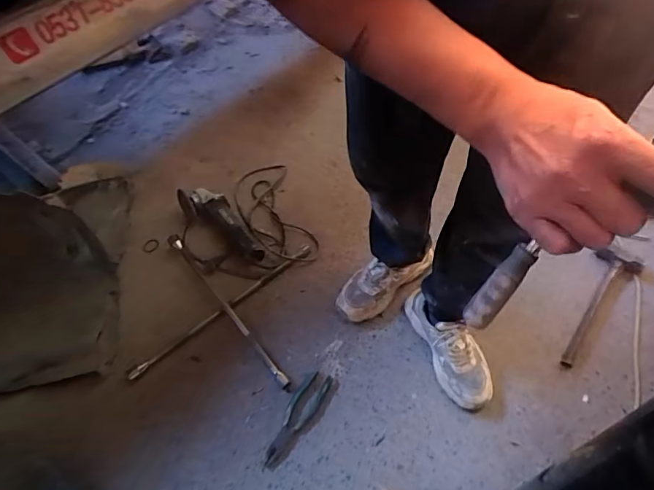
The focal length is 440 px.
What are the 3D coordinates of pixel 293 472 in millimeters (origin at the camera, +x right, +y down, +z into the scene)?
(-66, 451, 878)

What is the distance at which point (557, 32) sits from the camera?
0.40 metres

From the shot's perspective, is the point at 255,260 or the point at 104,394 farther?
the point at 255,260

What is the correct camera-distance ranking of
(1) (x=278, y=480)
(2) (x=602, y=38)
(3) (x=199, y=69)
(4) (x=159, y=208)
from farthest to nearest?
(3) (x=199, y=69) → (4) (x=159, y=208) → (1) (x=278, y=480) → (2) (x=602, y=38)

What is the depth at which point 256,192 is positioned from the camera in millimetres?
1277

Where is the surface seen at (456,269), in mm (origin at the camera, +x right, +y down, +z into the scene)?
(241, 45, 797)

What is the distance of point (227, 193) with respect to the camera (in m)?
1.25

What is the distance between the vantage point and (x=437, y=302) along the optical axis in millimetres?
864

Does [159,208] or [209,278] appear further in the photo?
[159,208]

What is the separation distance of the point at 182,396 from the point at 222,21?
56.55 inches

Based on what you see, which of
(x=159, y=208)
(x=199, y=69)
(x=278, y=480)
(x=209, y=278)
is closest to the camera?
(x=278, y=480)

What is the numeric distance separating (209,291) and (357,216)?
0.43 meters

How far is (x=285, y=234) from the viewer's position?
119.2 cm

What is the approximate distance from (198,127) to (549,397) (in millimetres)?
1234

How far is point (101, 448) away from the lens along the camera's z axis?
91.3 cm

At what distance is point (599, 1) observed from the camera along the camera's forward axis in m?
0.38

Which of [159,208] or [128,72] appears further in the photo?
[128,72]

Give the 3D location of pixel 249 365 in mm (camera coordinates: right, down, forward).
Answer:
(-173, 272, 1007)

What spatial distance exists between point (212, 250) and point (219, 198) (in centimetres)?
15.3

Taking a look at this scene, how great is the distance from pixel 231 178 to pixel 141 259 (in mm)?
329

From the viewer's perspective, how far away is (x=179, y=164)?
4.746 ft

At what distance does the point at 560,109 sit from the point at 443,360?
732 mm

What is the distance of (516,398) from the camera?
90.4 centimetres
